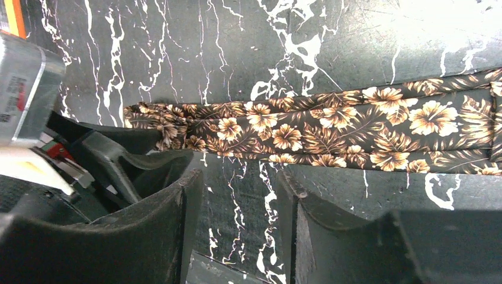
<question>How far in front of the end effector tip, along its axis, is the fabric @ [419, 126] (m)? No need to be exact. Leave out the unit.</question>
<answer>0.03</answer>
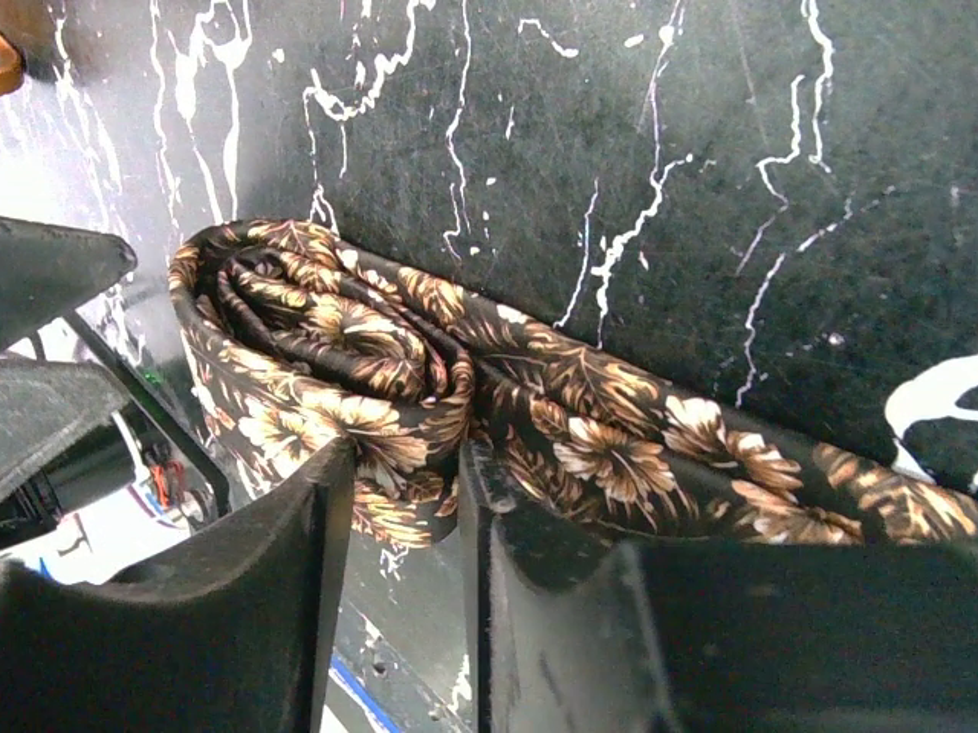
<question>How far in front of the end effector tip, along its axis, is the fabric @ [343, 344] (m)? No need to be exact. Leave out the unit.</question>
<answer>0.02</answer>
